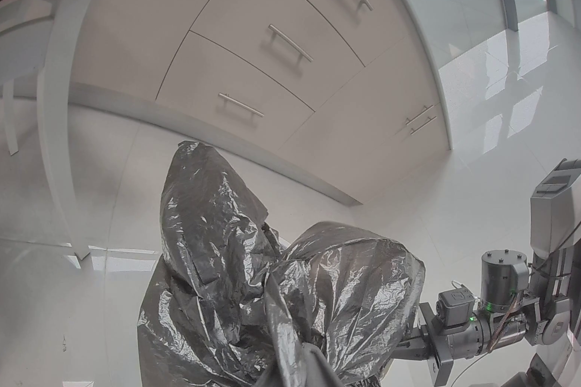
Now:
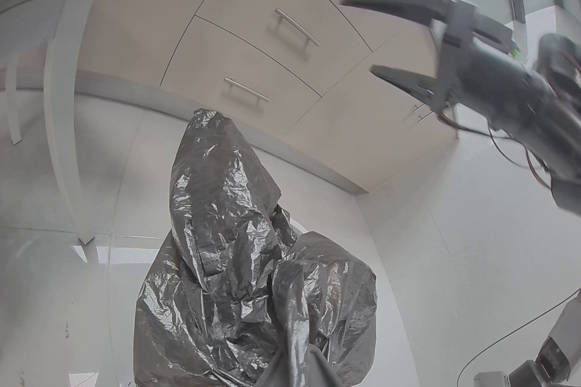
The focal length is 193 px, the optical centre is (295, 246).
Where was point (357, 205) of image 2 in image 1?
[351, 216]
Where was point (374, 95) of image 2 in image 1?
[366, 109]
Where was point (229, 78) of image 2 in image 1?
[223, 93]
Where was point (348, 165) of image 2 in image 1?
[341, 177]
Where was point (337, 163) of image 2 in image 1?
[331, 175]
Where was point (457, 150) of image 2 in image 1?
[450, 161]
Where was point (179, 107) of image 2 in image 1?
[175, 122]
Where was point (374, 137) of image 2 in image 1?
[367, 149]
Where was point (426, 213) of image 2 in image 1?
[420, 224]
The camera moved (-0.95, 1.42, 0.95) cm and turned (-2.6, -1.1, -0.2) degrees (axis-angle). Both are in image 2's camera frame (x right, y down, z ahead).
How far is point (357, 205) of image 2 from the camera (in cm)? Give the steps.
Match in image 1: (351, 216)
Lens distortion: small
Without the rotation = (351, 216) rotated by (2.6, 1.1, 0.2) degrees = (356, 207)
Parallax in y = 207 - 205 = 2 px, too small to triangulate
Depth ≈ 128.7 cm
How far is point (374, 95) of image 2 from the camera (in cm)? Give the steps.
Match in image 1: (366, 109)
Lens distortion: too large to triangulate
Depth ≈ 56.3 cm
